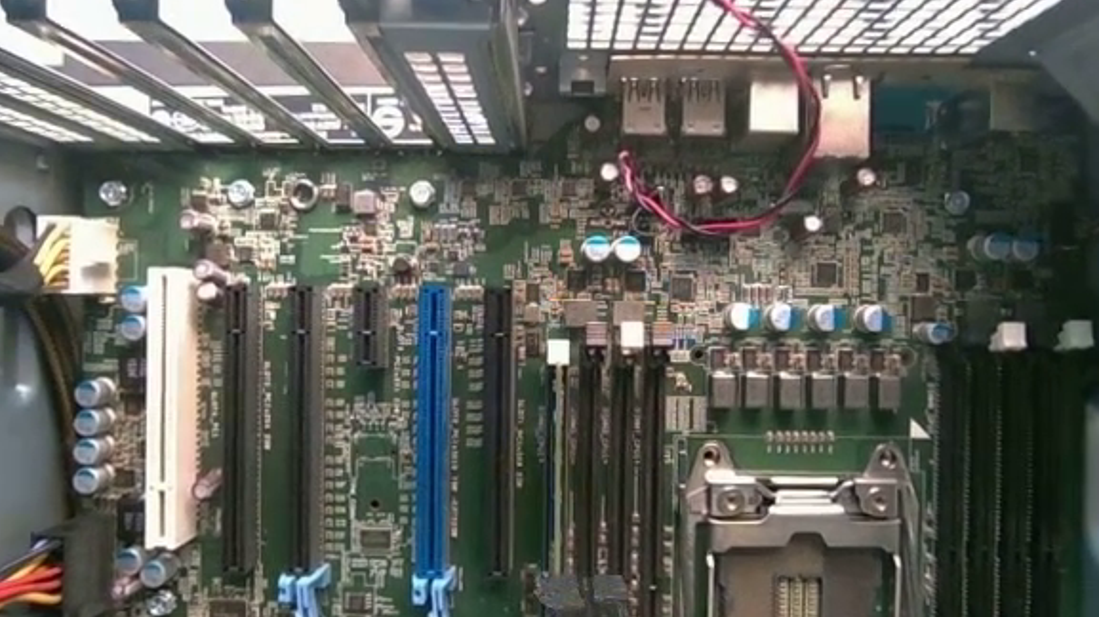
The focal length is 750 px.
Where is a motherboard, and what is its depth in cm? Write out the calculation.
Location: (469, 385)
Endpoints: (113, 453), (942, 406)
Apparent size = sqrt((942 - 113)^2 + (453 - 406)^2) = 830 px
True size ≈ 26.7 cm
Depth = focal length * true size / apparent size = 750 * 26.7 / 830 = 24.1 cm
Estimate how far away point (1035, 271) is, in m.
0.24
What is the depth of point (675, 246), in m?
0.24
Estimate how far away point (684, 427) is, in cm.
24.0
